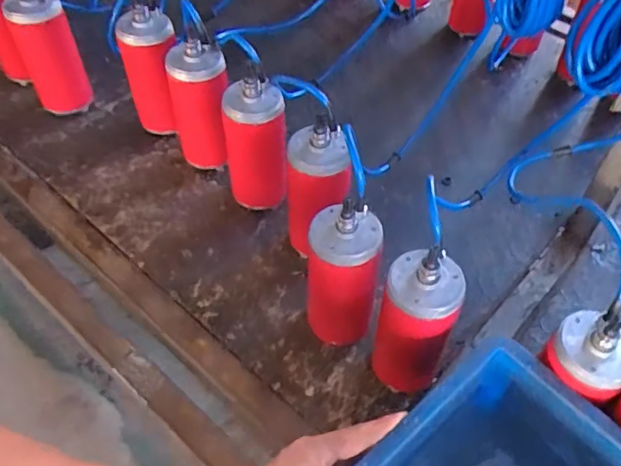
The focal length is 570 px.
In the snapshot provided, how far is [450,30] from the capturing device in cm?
106.3

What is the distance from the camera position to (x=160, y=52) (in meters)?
0.773

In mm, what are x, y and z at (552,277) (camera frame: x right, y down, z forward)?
(324, 60, 741)

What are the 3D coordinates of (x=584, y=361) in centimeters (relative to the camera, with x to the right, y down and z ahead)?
(23.9, 11.2, 48.1)

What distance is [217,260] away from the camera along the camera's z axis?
0.755 meters

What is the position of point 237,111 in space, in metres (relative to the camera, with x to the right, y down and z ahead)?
(-0.084, -0.141, 0.679)

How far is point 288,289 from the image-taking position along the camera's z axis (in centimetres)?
72.3

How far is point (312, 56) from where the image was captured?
1.096 meters

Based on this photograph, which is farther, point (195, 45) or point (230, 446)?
point (195, 45)

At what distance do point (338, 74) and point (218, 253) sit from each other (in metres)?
0.404

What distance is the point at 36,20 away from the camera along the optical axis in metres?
0.807

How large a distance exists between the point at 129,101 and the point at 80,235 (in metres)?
0.283

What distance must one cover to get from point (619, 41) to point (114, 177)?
0.667m

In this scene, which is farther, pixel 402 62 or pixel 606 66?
pixel 402 62

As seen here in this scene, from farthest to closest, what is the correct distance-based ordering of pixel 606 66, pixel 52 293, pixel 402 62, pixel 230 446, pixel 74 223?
pixel 402 62 > pixel 74 223 > pixel 52 293 > pixel 230 446 > pixel 606 66

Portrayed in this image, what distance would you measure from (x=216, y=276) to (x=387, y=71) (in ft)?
1.692

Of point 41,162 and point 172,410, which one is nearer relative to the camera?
point 172,410

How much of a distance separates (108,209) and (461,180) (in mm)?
513

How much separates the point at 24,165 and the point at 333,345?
0.524 metres

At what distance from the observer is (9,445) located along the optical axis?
0.378m

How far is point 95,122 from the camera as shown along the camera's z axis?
91.4 cm

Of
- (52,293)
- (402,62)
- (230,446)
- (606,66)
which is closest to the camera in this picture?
(606,66)

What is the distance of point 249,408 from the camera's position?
2.053ft
